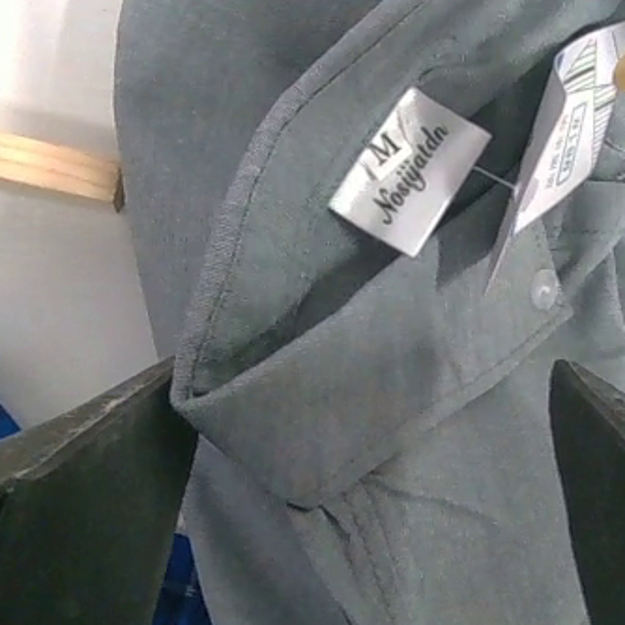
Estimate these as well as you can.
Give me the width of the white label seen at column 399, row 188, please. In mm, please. ~22 mm
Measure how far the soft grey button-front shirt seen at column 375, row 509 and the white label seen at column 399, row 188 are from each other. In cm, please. ~7.2 cm
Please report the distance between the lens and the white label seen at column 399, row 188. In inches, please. ~6.3 in
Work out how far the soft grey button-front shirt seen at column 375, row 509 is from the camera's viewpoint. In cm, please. ~16.4 cm
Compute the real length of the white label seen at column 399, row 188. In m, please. ~0.032 m
